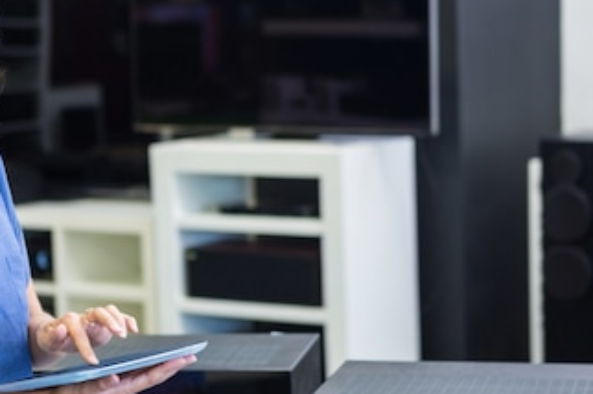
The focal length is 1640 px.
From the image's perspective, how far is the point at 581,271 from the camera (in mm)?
3853

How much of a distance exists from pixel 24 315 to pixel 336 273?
6.90ft

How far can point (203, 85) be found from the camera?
4.04 meters

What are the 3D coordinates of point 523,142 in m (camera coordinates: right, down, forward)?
(0.58, -0.14, 4.21)

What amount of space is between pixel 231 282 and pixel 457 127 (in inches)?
25.8

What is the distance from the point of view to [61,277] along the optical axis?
4.28 metres

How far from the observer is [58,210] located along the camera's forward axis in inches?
170

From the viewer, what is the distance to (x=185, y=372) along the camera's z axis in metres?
2.06

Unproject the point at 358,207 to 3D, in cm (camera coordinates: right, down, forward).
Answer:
(14, 2, 374)

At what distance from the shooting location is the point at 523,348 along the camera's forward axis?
4.30 meters

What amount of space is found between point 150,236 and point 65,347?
2.42 meters

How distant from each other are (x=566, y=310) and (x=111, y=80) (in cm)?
134

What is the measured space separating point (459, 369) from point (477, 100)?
6.49 ft

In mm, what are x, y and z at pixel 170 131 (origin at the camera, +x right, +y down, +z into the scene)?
(-318, -165, 4118)

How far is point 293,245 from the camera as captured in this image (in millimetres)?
3898

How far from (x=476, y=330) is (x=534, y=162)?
1.47 ft

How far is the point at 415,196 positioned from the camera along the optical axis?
4.02 m

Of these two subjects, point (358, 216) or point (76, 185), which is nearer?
point (358, 216)

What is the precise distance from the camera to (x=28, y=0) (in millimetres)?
4365
